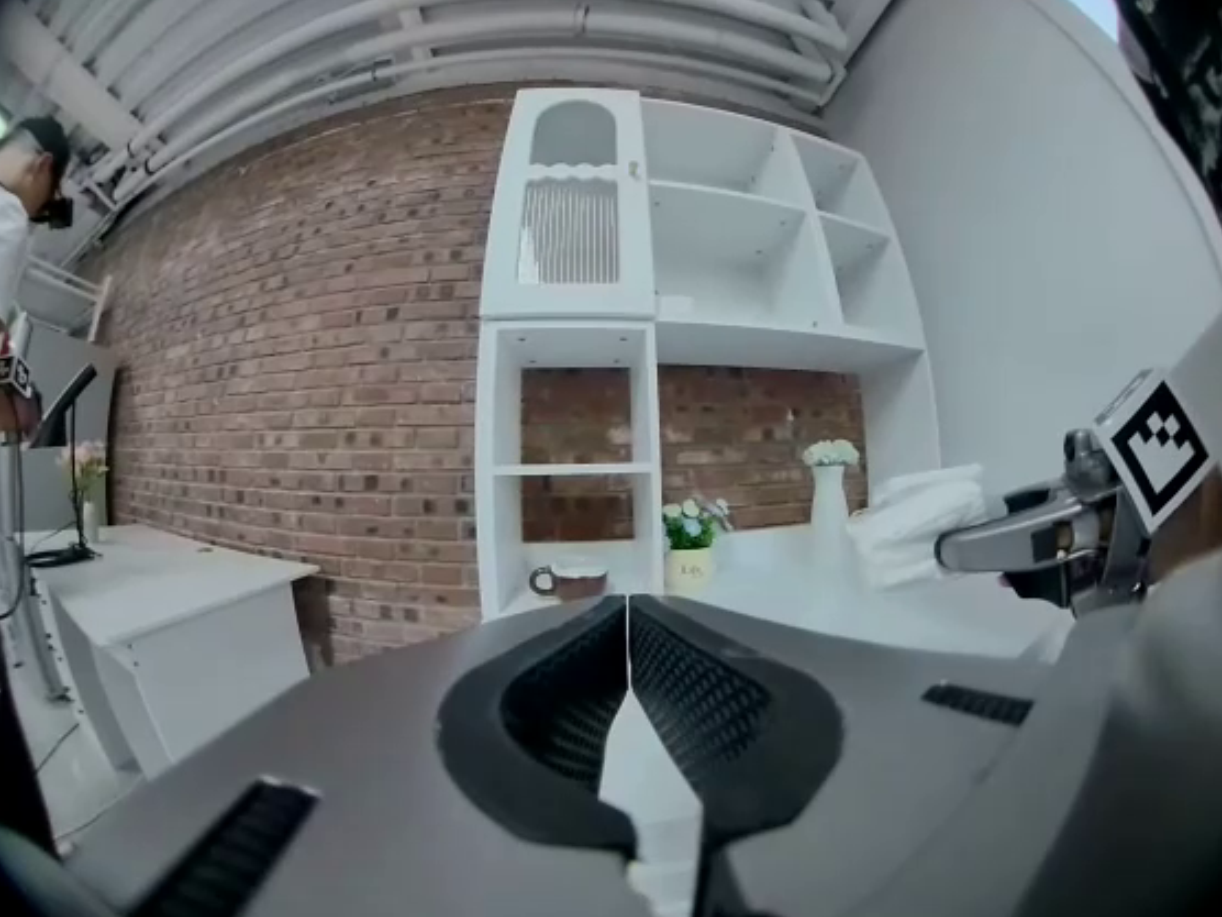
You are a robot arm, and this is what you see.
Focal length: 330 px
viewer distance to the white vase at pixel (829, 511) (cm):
69.5
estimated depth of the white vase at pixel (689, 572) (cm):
63.1
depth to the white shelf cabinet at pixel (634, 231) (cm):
54.9
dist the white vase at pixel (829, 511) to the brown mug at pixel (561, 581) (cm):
61.6
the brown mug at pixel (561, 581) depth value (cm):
51.4
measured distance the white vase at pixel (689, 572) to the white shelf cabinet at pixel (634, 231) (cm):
66.3
